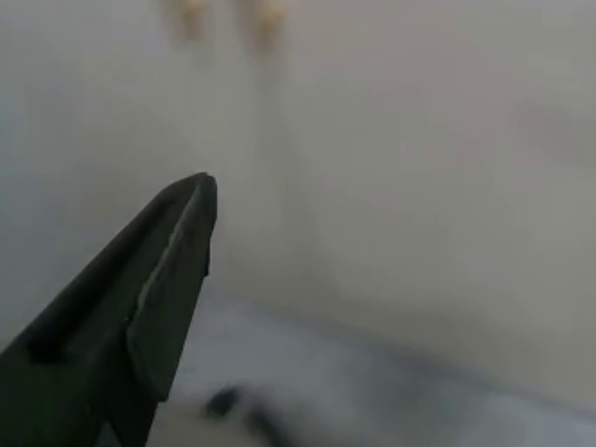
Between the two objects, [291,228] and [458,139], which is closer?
[458,139]

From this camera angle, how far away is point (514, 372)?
0.75 metres

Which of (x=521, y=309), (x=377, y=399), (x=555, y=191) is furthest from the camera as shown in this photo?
(x=377, y=399)

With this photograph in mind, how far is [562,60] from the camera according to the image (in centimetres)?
37.5

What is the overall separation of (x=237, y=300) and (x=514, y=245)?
563 mm

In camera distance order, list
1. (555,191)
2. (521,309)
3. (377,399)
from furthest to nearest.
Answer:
(377,399)
(521,309)
(555,191)

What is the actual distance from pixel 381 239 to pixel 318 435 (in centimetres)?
32.9

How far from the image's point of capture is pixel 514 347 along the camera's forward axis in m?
0.70

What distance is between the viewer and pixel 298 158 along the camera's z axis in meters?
0.62

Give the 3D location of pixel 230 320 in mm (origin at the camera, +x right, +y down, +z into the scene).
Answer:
(-104, 157, 990)

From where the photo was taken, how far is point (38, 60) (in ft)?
2.36

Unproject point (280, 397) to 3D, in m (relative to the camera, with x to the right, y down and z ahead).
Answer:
(-0.021, 0.253, 0.879)

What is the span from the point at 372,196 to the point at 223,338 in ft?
1.53

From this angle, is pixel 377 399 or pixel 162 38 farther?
pixel 377 399

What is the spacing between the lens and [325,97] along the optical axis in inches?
20.71

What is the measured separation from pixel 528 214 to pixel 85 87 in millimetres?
517

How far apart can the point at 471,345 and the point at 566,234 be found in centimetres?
29.8

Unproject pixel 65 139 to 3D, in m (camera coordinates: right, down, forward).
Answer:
(-0.308, -0.116, 0.852)

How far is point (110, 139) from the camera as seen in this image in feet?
2.59

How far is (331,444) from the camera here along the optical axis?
2.665 feet

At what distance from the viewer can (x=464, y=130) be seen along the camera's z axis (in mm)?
470

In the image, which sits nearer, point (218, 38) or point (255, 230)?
point (218, 38)

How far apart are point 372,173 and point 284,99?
0.360ft
